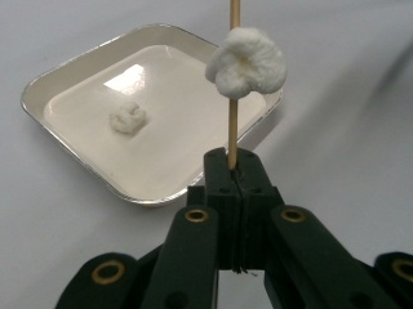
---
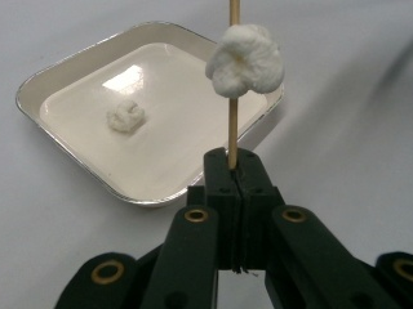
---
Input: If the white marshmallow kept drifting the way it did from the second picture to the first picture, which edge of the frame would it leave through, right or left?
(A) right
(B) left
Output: (B)
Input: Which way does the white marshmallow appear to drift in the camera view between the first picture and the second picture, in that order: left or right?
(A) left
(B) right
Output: (B)
